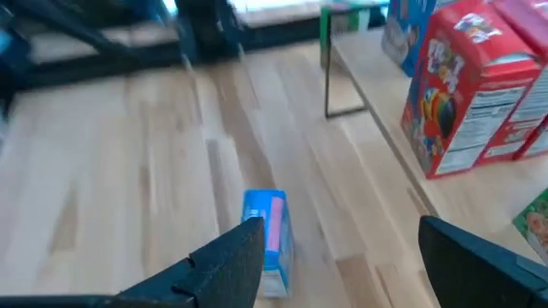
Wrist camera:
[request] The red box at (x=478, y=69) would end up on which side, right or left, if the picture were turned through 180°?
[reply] Left
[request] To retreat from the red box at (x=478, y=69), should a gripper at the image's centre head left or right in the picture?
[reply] Left
